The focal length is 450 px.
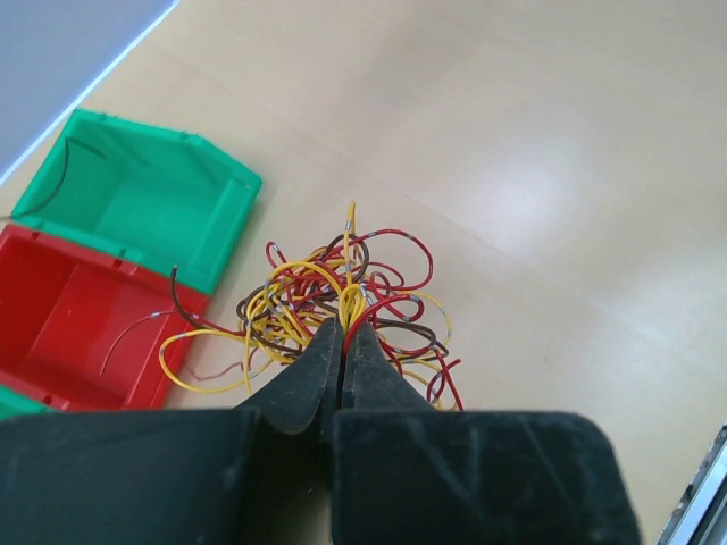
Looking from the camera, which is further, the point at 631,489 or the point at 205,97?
the point at 205,97

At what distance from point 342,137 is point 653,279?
0.31 m

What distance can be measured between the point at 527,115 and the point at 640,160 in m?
0.11

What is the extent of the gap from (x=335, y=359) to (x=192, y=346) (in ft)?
1.11

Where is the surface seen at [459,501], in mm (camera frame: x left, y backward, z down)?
(-6, -30, 15)

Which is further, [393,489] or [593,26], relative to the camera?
[593,26]

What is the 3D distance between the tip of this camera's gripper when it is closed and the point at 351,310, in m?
0.007

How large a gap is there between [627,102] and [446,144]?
171 millimetres

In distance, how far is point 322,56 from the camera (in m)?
0.48

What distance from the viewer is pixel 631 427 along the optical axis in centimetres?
33.2

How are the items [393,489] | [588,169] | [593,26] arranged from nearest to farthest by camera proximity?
1. [393,489]
2. [588,169]
3. [593,26]

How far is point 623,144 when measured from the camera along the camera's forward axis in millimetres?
400

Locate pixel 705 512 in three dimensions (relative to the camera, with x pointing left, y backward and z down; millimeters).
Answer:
(-238, -309, 164)

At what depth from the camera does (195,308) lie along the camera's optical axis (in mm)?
380

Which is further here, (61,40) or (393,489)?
(61,40)

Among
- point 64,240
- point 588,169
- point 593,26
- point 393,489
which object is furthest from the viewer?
point 593,26

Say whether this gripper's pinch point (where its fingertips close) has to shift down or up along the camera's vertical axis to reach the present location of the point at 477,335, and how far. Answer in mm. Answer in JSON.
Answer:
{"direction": "down", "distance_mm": 31}

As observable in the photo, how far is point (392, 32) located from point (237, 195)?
0.829ft

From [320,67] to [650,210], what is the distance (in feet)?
1.16

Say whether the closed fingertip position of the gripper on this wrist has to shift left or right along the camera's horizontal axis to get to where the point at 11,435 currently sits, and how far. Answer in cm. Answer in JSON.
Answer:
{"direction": "left", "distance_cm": 2.1}

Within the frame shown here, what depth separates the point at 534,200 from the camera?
39.7 cm

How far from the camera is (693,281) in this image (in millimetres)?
356

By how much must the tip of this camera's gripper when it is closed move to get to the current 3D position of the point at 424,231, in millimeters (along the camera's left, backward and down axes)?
(-58, -255, -60)

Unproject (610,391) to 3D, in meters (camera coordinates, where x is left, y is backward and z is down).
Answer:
(-0.189, -0.341, 0.087)

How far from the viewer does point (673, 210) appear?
375 mm

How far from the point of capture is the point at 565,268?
375mm

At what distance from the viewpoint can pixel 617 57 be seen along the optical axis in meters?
0.43
